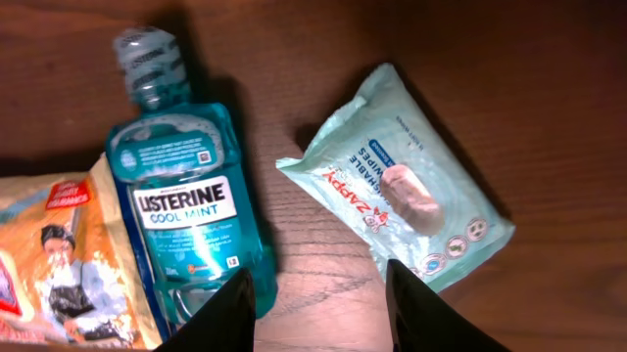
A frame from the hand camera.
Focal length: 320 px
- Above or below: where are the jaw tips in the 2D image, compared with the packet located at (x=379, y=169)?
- In the 2D image, the jaw tips are below the packet located at (x=379, y=169).
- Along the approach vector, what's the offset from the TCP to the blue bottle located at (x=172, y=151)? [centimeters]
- 8.1 centimeters more.
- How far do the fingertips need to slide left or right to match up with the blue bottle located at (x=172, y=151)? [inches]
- I'd say 2.8 inches left.
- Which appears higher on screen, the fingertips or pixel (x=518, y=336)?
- The fingertips are higher in the picture.
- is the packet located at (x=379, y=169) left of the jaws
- No
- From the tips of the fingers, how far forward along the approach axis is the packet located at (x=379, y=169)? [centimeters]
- Roughly 8.0 centimeters.
